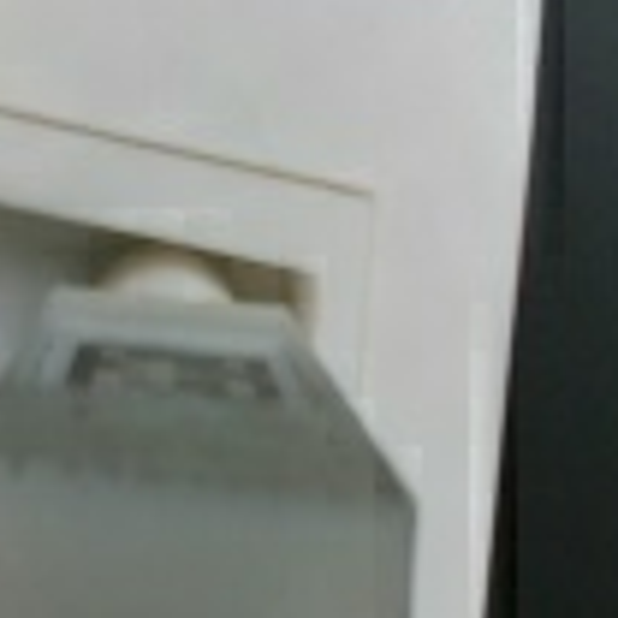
depth order point (x=502, y=20) vs point (x=145, y=615) - farther	Point (x=502, y=20).
point (x=496, y=109) range from camera	13.0 centimetres.
camera range to point (x=222, y=56)	12.3 centimetres.
distance camera to point (x=460, y=109)	12.9 centimetres.
